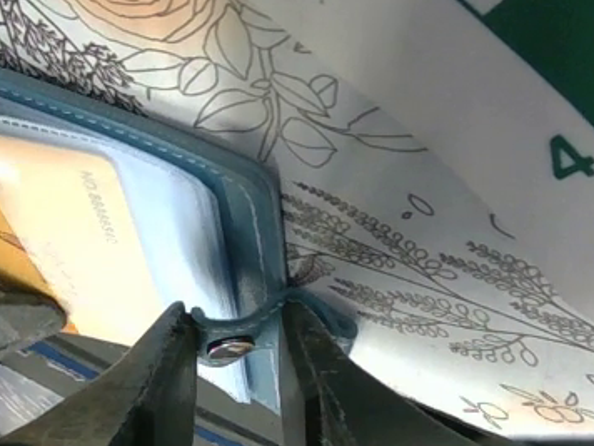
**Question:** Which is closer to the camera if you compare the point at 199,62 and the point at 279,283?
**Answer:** the point at 199,62

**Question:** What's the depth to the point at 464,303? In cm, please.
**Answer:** 12.1cm

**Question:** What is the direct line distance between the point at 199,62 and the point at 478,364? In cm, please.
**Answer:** 7.5cm

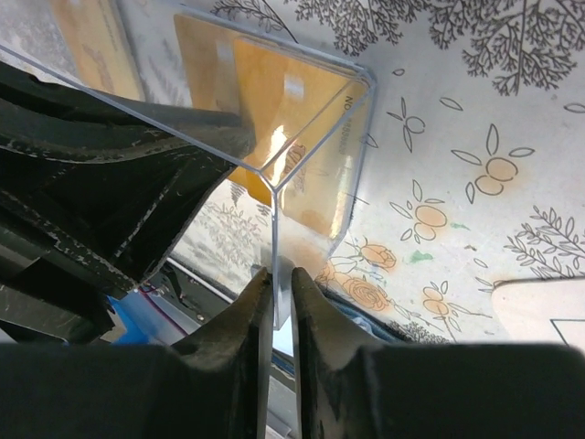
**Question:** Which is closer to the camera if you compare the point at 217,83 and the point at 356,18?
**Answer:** the point at 356,18

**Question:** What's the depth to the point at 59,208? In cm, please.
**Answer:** 11.7cm

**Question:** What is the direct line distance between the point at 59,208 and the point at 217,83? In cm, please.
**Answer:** 8.9cm

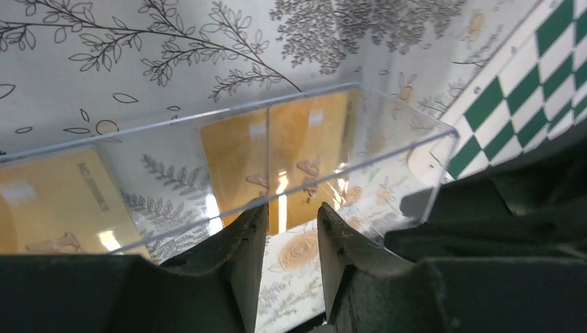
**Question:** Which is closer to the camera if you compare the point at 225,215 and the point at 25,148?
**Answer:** the point at 25,148

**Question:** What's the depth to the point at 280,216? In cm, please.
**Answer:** 18.8cm

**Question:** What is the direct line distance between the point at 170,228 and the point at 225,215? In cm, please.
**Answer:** 2.9cm

